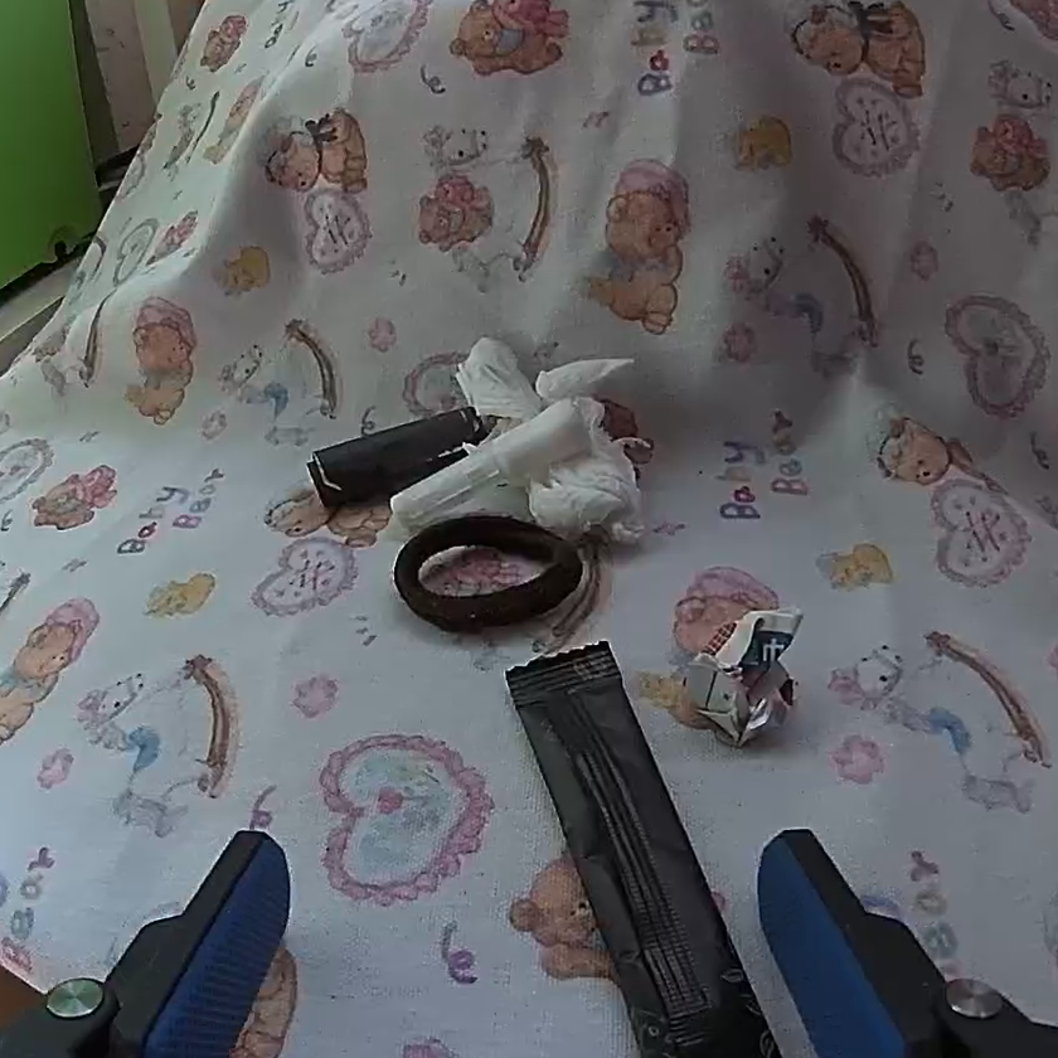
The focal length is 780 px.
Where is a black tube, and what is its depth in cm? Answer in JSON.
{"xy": [394, 455], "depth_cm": 20.3}
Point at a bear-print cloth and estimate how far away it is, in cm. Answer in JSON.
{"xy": [899, 329], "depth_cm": 19.1}
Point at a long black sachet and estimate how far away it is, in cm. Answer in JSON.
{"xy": [654, 912], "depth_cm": 11.7}
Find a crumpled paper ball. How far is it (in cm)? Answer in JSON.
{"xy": [746, 673], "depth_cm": 14.3}
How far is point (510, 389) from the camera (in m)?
0.203
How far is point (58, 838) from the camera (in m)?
0.137
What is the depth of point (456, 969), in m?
0.117
